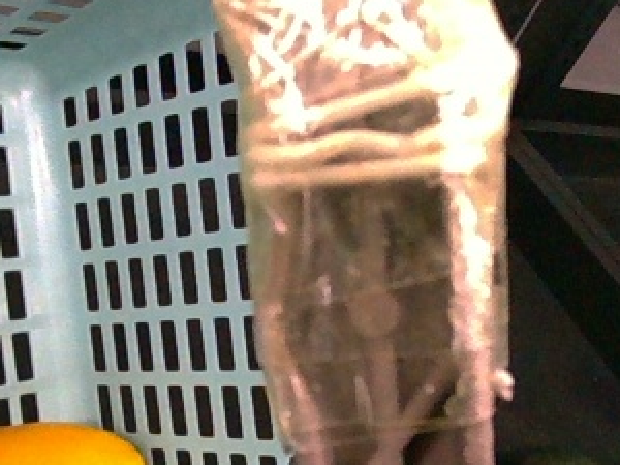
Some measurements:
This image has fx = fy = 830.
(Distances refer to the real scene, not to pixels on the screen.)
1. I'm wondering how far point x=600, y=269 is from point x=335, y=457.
Straight line: 0.905 m.
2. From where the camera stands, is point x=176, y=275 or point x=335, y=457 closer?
That's point x=335, y=457.
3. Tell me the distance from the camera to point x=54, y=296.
Roughly 0.351 m.
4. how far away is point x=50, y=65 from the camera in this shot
That's 0.346 m.
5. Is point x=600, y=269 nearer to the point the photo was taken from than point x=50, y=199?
No
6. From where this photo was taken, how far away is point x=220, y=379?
0.309 m.
